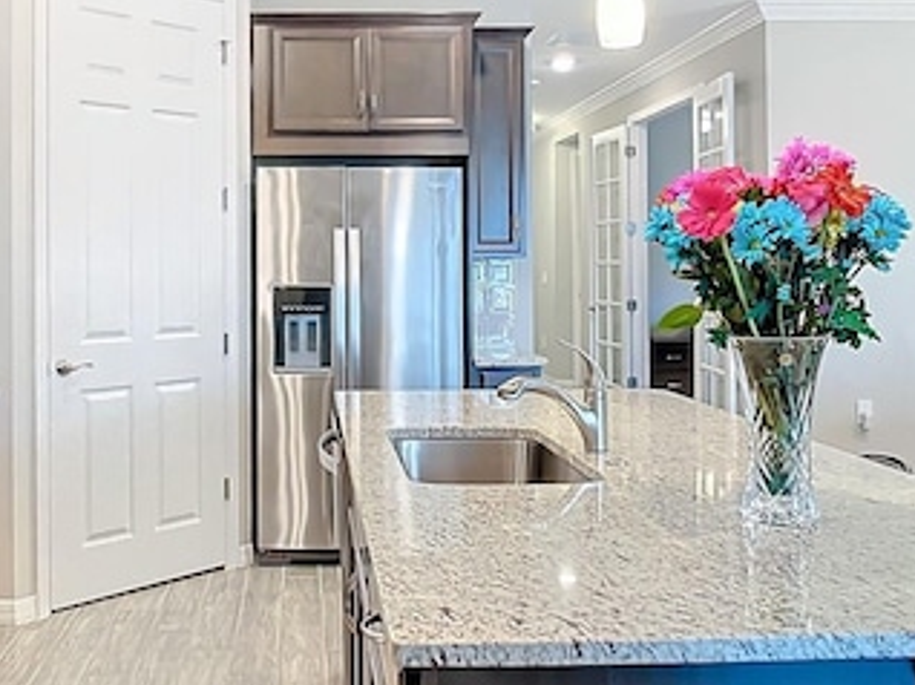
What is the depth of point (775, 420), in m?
1.61
